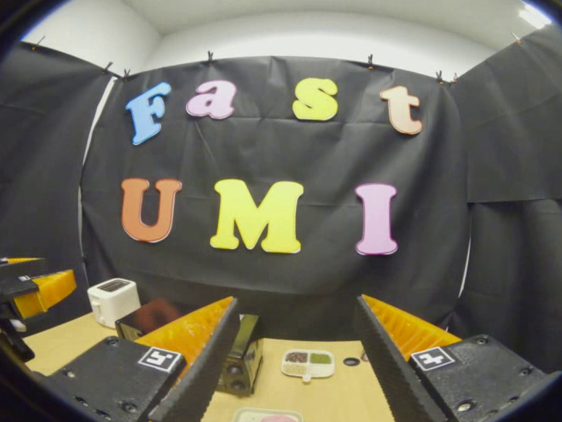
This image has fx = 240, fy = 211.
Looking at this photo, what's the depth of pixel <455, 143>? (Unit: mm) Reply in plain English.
Somewhere near 800 millimeters.
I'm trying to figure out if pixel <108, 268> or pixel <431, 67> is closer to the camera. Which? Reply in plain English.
It looks like pixel <108, 268> is nearer.
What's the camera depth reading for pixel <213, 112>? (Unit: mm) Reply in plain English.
It's roughly 962 millimeters from the lens.
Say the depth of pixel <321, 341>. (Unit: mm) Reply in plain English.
718 millimeters.
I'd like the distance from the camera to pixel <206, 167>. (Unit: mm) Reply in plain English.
926 millimeters from the camera.
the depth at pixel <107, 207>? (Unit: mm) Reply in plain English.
Estimated at 808 millimeters.
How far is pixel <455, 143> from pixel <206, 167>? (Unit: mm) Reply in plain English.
Estimated: 1138 millimeters.
